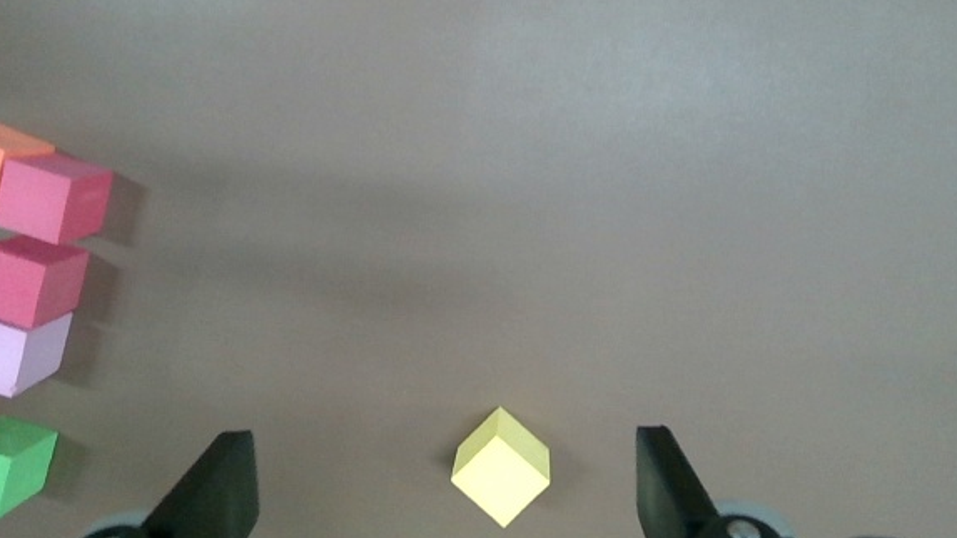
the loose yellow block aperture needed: 8 centimeters
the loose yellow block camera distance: 55 centimeters
